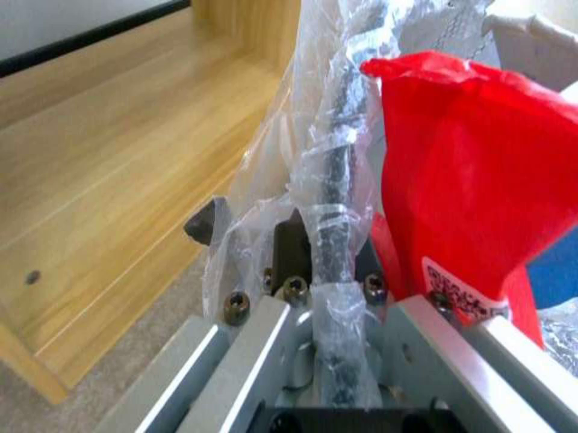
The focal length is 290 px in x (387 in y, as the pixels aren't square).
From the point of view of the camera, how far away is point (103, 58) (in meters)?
0.56

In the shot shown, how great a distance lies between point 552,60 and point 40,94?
0.65 m

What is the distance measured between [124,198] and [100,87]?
0.717 feet

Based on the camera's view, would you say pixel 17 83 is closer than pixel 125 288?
No

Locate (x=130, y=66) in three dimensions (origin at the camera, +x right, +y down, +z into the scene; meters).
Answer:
(-0.305, -0.221, 0.566)

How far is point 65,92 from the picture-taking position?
0.50 meters

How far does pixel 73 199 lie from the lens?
0.39 metres

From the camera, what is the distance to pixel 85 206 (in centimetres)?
38.8

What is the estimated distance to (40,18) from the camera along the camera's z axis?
0.57 m

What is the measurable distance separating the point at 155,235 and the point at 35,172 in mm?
185

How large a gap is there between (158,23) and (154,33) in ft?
0.13

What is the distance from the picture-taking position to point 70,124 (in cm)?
46.1

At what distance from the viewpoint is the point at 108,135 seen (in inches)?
18.22

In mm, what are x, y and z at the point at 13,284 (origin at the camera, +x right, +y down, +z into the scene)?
(-300, 54, 319)

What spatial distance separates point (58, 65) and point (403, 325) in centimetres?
67.4

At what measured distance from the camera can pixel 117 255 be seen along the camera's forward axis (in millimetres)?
361

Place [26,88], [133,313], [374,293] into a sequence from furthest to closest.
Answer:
[26,88] > [133,313] > [374,293]

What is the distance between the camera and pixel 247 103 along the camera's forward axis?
0.57 m

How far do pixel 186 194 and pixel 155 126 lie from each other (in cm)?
13.0

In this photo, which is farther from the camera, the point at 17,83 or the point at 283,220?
the point at 17,83

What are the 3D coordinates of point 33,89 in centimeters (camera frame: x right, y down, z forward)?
(-42.5, -16.1, 48.6)

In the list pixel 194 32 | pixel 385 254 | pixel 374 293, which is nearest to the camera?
pixel 374 293

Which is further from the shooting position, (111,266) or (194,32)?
(194,32)
